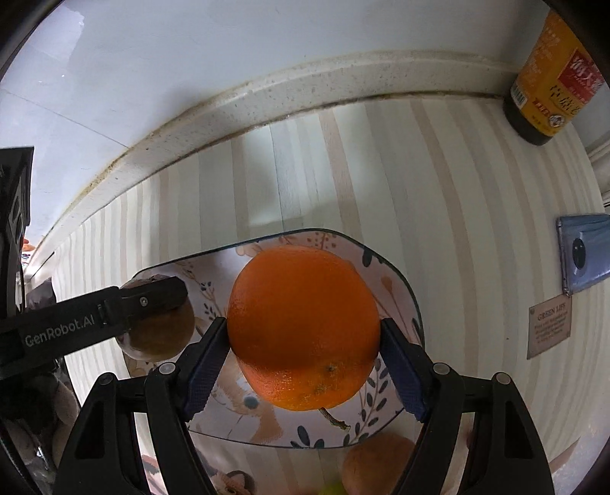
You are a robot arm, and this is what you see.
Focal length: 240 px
The distance between the lens and the apple located at <156, 335> is 12.2 centimetres.
The photo places the point at <375, 76> at a depth of 14.3 centimetres.
In the depth comparison of the point at <212, 137> and the point at <475, 177>, the closer one is the point at <475, 177>.
The real-world distance between the point at <288, 178> and the apple located at <156, 335> is approximately 15.0 centimetres.
